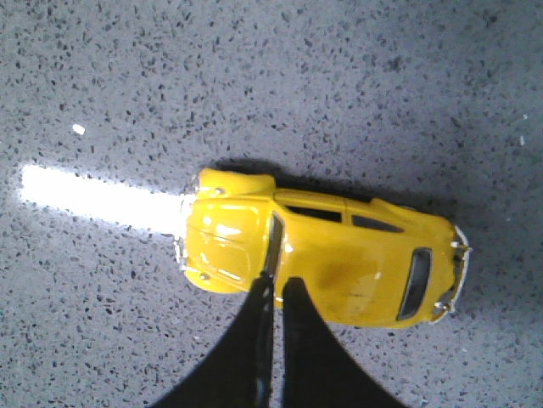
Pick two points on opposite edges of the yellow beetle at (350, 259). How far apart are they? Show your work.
Real span ≈ 11.0 cm
Opposite edges: (179, 222), (462, 283)
Span in the image = √((462 - 179)² + (283 - 222)²) = 289 px
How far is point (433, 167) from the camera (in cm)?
16.7
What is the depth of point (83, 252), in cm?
18.2
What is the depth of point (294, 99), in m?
0.17
